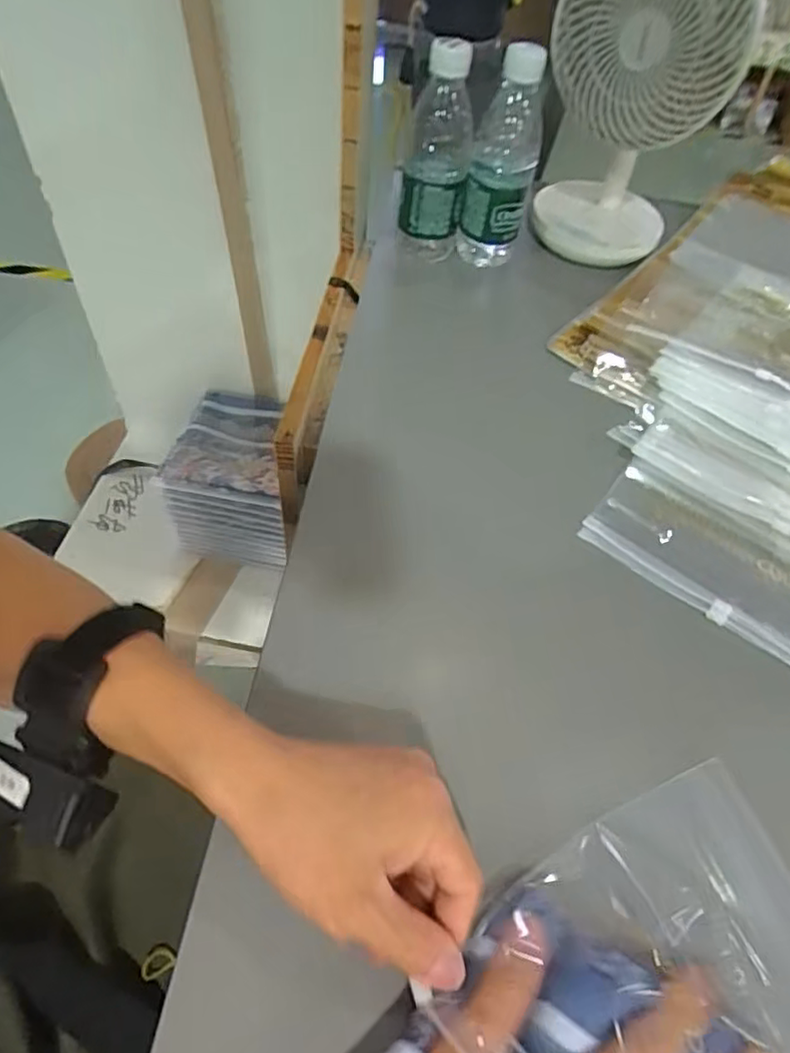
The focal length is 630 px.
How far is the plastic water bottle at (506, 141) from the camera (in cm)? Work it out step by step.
Endpoints: (528, 42), (482, 268)
Real size ≈ 21.2 cm
Size in the image = √((528 - 482)² + (268 - 42)²) = 231 px
Distance from the camera = focal length × real size / size in the image = 630 × 21.2 / 231 = 57.8 cm
